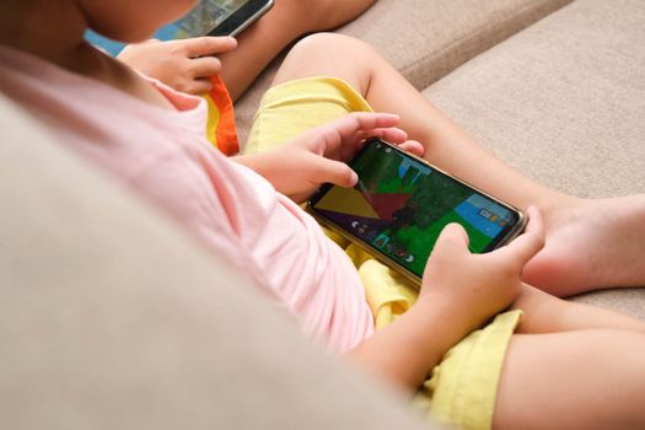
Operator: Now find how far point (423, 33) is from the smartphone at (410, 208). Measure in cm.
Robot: I'd say 31.5 centimetres.
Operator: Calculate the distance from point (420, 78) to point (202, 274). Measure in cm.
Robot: Looks like 60.5 centimetres.
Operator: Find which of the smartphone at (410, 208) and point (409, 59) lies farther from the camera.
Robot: Point (409, 59) is more distant.
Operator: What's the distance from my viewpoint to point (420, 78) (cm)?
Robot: 104.0 centimetres or so.
